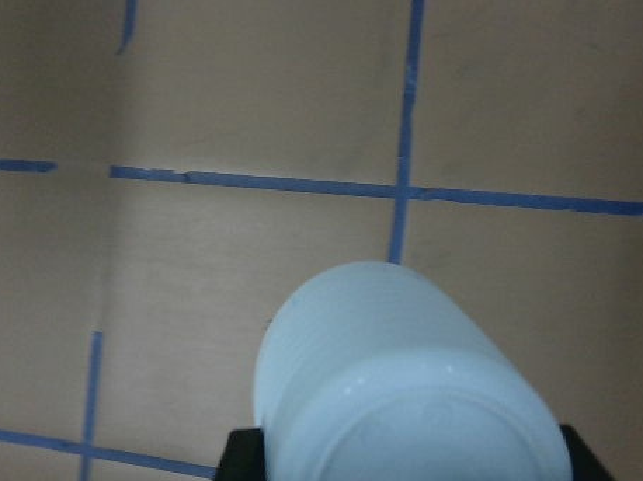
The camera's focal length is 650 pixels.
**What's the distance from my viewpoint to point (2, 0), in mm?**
584 mm.

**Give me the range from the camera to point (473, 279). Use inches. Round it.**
19 in.

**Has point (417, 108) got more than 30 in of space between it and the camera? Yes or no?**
No.

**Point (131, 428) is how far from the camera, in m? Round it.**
0.57 m.

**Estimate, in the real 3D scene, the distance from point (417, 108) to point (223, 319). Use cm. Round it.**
23 cm.

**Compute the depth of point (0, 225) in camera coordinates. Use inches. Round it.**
23 in.

